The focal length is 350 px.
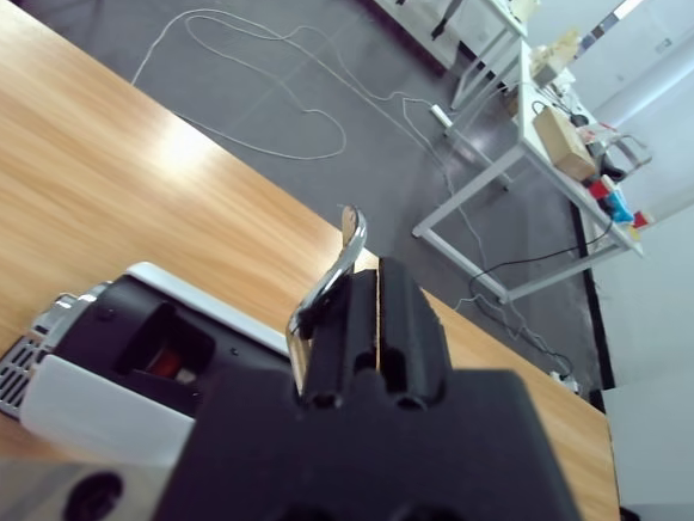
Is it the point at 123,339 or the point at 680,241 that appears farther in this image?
the point at 680,241

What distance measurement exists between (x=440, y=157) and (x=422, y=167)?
0.984ft

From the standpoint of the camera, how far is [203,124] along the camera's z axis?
156.0 cm

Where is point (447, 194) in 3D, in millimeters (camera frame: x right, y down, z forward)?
(679, -447, 2405)

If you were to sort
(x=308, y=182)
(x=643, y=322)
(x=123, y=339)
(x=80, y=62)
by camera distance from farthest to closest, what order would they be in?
(x=643, y=322), (x=308, y=182), (x=80, y=62), (x=123, y=339)

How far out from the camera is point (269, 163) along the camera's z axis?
1.649 m

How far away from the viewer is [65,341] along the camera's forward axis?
0.161m

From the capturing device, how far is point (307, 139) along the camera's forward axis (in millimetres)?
1880

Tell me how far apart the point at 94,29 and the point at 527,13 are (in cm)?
288.6

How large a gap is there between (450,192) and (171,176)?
7.244ft

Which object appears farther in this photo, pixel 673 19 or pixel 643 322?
pixel 673 19

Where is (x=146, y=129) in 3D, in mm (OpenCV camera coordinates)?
(-268, -174, 501)

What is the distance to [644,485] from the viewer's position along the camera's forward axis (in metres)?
1.640

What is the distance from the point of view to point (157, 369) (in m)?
0.174

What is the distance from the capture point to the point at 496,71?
3.734 meters

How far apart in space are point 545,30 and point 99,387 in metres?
4.602

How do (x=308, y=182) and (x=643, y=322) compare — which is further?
(x=643, y=322)

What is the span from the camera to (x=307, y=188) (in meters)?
1.702

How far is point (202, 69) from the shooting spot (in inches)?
67.52

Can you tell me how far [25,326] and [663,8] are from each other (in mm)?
4779

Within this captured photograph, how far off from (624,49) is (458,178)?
8.151 ft

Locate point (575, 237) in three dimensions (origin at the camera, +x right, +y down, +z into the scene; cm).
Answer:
(218.3, -22.5, 330.6)

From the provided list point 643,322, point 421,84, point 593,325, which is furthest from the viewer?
point 421,84
